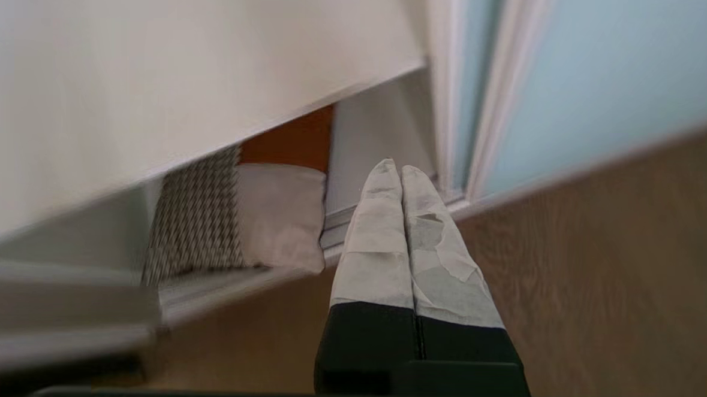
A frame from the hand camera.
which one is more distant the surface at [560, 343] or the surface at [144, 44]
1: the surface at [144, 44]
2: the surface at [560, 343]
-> 2
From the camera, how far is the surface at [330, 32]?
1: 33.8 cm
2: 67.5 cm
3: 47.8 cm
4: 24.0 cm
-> 3
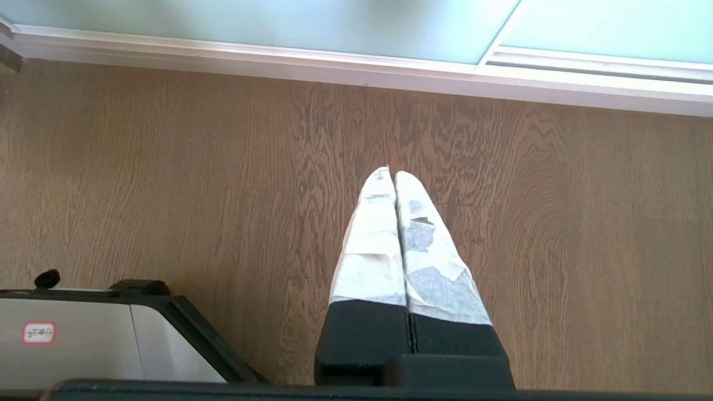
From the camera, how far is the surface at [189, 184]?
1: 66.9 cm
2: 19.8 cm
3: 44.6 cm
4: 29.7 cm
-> 1
